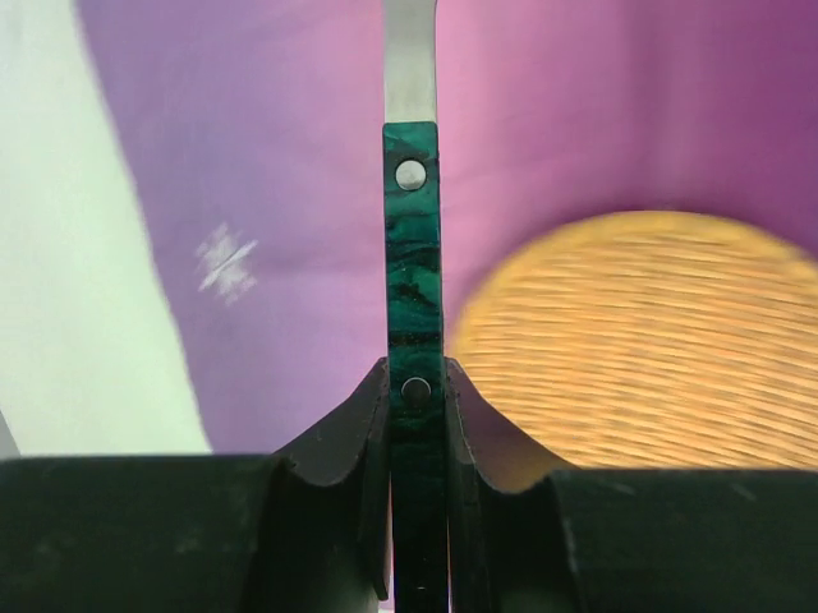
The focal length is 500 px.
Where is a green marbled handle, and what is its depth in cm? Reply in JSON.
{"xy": [413, 211], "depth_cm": 10.1}
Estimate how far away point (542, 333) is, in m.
0.236
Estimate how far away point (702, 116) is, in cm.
19.8
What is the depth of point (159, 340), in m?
0.324
